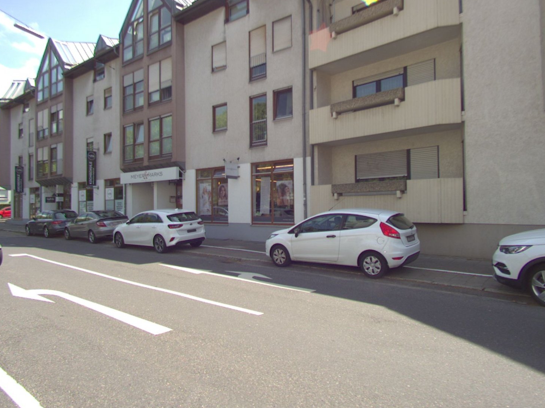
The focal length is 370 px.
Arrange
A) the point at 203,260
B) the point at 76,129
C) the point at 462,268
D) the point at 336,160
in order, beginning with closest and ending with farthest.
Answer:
1. the point at 462,268
2. the point at 203,260
3. the point at 336,160
4. the point at 76,129

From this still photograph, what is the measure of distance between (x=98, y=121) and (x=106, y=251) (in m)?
12.4

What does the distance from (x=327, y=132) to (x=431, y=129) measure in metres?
3.36

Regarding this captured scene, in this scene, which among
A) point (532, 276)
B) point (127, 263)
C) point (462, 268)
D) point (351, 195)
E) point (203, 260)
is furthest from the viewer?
point (351, 195)

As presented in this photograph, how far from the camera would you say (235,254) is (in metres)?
12.5

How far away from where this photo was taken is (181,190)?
21.0 meters

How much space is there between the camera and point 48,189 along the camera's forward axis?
27.3 m

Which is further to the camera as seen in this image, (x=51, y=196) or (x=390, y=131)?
(x=51, y=196)

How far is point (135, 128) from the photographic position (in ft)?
66.3

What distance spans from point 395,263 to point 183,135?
13.2 m

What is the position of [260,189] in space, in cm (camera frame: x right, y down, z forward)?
(-52, -60, 1583)

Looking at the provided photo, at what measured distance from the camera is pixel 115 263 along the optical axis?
10.8m

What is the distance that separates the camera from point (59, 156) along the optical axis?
2543 cm

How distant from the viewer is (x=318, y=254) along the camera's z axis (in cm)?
896

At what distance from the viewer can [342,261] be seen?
8.60 meters

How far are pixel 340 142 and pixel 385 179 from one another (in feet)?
6.88

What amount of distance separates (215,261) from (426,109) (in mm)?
7638

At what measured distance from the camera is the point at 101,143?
75.6 ft

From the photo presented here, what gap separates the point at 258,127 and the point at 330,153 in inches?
168

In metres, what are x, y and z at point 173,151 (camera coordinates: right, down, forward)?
(-4.87, -2.51, 17.93)

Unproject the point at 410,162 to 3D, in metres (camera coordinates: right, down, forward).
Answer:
(4.60, -1.35, 12.79)

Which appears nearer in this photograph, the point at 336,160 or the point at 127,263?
the point at 127,263

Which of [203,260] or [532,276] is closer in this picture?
[532,276]
